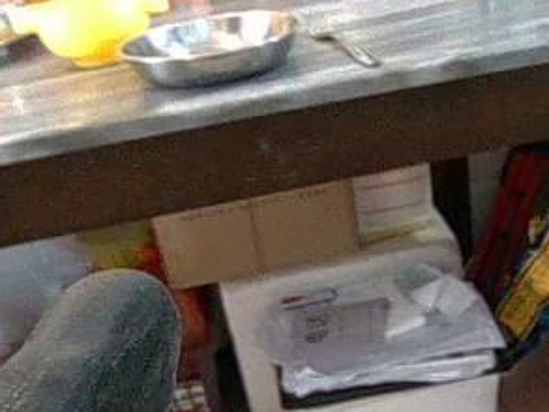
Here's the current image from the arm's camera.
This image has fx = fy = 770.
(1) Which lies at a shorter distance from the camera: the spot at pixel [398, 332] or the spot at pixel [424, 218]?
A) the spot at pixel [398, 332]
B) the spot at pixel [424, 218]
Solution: A
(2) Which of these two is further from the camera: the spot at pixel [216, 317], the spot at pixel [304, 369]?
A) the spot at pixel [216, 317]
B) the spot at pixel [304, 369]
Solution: A
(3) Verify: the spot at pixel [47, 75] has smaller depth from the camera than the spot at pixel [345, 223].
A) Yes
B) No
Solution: A
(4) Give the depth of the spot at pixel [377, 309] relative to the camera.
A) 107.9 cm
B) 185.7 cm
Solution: A
